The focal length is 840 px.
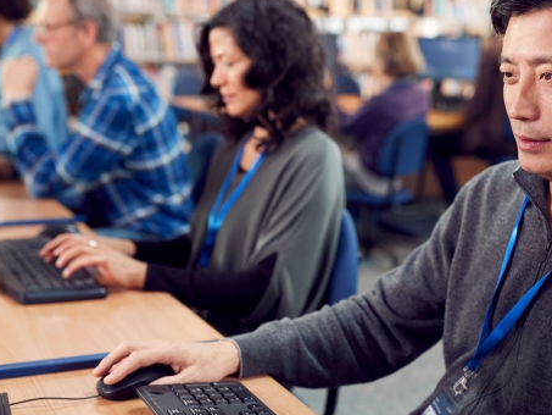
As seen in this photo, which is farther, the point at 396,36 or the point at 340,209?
the point at 396,36

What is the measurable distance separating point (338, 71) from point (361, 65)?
2.92 ft

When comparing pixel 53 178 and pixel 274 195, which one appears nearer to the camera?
pixel 274 195

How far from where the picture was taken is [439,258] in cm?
130

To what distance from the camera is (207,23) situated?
206cm

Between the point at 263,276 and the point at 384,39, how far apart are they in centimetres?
355

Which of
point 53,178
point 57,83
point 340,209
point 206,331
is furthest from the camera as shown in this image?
point 57,83

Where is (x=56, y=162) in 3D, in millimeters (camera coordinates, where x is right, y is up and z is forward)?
(-654, 132, 2580)

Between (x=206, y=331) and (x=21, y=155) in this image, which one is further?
(x=21, y=155)

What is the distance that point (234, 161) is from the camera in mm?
2023

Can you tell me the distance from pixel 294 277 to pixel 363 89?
5.78 m

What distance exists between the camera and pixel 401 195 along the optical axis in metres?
4.62

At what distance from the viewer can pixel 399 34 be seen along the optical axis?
5039mm

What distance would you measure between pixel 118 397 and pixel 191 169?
1463 millimetres

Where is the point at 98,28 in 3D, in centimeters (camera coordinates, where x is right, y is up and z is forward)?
(-56, 57, 275)

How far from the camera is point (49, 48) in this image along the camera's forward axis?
2.77m

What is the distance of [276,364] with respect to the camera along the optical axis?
4.11 feet

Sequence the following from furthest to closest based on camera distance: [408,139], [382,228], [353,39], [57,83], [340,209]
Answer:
1. [353,39]
2. [382,228]
3. [408,139]
4. [57,83]
5. [340,209]

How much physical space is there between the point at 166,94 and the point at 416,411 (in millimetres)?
5694

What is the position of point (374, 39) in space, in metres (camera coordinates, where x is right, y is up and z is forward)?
(0.86, 1.46, 7.35)

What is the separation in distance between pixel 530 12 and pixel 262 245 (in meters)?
0.89

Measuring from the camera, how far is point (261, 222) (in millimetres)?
1846

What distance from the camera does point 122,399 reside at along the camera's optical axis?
1150mm
